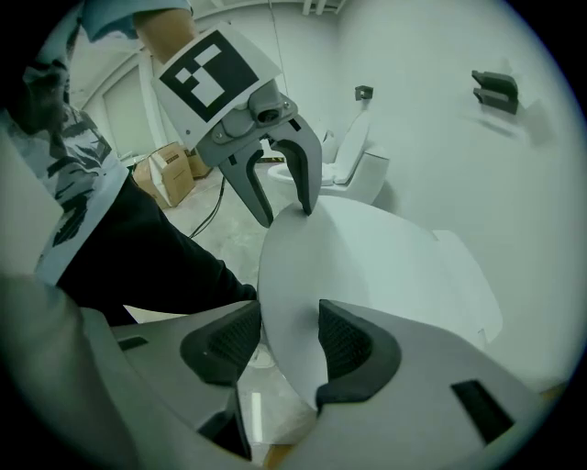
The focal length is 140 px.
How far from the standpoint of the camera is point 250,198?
0.484 feet

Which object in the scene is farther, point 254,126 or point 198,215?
point 198,215

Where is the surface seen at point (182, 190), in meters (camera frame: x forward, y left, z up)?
(1.458, 1.363, 0.541)

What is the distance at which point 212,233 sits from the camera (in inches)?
41.59

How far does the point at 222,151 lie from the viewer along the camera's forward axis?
0.114m

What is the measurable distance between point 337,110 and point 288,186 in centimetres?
169.0

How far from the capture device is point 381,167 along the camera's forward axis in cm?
62.6

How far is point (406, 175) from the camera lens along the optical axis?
2.156ft

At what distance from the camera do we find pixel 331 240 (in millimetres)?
145

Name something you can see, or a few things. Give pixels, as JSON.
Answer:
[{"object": "lid", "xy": [368, 267]}]

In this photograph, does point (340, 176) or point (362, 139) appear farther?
point (340, 176)

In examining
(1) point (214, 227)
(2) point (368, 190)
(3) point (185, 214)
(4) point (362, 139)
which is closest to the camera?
(4) point (362, 139)

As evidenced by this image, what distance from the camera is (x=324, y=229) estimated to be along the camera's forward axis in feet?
0.496

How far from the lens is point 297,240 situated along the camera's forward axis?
15.0 cm

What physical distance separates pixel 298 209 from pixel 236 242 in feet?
2.973

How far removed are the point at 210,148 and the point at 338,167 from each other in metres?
0.907

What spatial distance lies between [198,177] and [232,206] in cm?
121.6

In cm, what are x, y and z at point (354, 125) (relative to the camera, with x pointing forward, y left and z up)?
(70.7, -40.4, 68.6)
